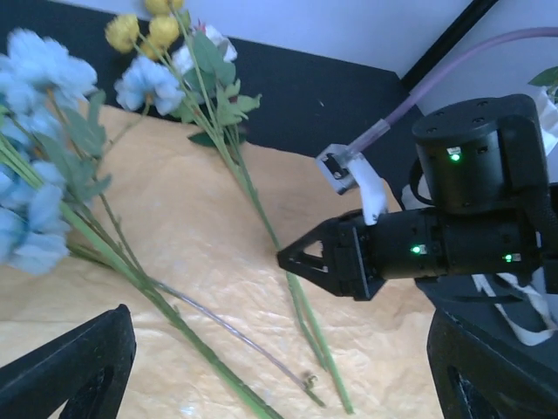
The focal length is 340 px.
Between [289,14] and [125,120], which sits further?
[289,14]

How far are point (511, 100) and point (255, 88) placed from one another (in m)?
0.408

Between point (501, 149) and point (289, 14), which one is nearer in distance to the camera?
point (501, 149)

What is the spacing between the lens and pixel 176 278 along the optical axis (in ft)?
1.103

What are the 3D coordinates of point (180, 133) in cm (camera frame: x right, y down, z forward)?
(-12.5, -9.8, 42.5)

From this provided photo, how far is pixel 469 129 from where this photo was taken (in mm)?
197

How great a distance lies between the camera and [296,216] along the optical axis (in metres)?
0.443

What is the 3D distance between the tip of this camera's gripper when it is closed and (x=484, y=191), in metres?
0.177

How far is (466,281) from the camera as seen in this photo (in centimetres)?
54.5

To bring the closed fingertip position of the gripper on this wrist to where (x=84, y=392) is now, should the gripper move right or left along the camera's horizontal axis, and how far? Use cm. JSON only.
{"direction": "left", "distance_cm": 4.7}

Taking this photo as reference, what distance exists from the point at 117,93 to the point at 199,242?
0.217 m

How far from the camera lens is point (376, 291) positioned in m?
0.278

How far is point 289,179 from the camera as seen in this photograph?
0.474m

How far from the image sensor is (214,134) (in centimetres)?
42.7

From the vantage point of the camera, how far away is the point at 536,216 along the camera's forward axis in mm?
205

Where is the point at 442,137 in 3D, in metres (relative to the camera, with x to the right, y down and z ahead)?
(0.097, -0.045, 0.205)

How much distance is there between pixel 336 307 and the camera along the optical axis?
0.401 m

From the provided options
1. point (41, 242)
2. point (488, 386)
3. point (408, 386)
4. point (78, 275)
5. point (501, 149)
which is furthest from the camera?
point (408, 386)

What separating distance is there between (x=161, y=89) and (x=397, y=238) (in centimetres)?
31.3

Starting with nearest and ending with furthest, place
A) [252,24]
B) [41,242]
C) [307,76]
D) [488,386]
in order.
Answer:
[488,386], [41,242], [252,24], [307,76]

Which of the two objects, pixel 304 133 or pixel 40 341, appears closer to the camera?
pixel 40 341

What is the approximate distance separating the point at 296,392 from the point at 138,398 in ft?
0.479

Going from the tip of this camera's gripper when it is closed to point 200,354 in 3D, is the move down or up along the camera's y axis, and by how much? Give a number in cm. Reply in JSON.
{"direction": "down", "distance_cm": 9.7}

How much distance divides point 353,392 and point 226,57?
46.6 centimetres

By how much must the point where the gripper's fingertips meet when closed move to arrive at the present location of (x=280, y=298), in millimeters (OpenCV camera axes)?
(-1, 62, 280)

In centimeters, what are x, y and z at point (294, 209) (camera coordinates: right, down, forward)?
(1.7, -0.2, 44.9)

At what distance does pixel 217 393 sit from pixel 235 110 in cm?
30.3
